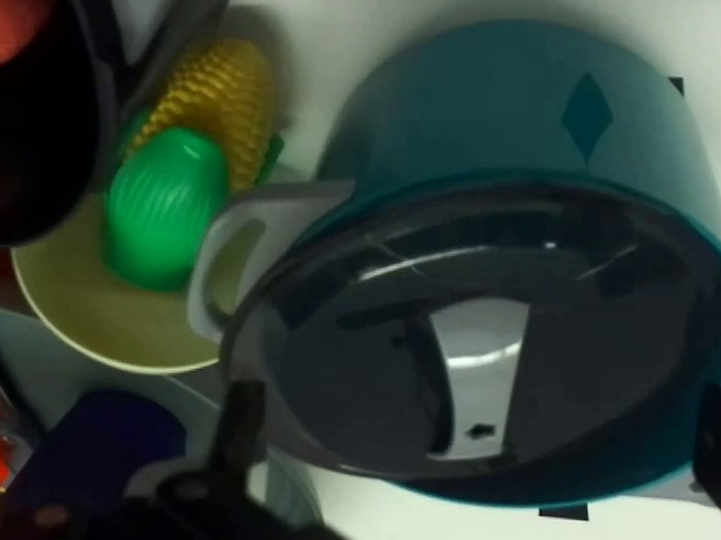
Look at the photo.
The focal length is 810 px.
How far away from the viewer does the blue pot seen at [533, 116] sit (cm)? 17.2
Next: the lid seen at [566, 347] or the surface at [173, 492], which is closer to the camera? surface at [173, 492]
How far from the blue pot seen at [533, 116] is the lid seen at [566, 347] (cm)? 4.9
